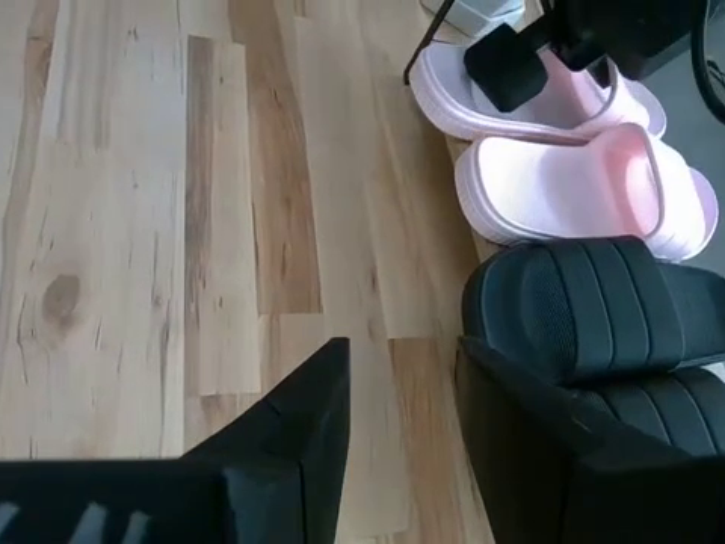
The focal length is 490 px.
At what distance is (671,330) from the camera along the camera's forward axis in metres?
0.279

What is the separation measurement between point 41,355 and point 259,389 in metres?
0.117

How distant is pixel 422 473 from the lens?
30.7 centimetres

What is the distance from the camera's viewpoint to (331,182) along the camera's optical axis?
0.374 meters

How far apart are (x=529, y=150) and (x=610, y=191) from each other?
7.7 cm

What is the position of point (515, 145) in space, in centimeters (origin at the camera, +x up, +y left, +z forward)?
(9.0, -10.9, 34.8)

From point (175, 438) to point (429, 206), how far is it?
25.1cm

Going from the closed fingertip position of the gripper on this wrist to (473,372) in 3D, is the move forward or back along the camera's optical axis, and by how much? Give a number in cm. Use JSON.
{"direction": "back", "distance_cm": 2.0}

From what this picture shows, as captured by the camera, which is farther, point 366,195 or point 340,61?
point 340,61

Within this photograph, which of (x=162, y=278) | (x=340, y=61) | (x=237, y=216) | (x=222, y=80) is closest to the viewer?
(x=162, y=278)

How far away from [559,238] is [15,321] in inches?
13.02

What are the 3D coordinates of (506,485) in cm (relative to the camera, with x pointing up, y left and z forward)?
(-3.4, -2.3, 7.7)

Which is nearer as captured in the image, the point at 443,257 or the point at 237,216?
the point at 237,216

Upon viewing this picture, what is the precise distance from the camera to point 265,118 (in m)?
0.376

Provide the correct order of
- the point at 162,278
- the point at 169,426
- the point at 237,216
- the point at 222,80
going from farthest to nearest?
the point at 222,80
the point at 237,216
the point at 162,278
the point at 169,426

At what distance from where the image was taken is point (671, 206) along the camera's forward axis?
0.339 m

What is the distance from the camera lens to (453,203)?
0.410 m

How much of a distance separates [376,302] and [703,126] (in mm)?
2799

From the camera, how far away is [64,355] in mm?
262

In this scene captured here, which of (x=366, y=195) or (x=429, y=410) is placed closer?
(x=429, y=410)

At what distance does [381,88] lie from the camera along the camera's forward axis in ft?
1.425

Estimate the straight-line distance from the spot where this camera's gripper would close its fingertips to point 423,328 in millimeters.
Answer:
245

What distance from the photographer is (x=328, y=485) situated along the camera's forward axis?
0.075 meters

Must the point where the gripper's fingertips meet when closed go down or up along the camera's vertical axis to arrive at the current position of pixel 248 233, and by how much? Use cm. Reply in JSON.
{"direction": "up", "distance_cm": 4.5}

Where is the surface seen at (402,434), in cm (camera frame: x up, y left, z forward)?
(-10.4, -2.6, 31.3)

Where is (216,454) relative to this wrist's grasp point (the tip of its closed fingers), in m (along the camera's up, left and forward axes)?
(-0.003, 0.028, -0.051)

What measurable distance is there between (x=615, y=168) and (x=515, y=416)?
0.361 m
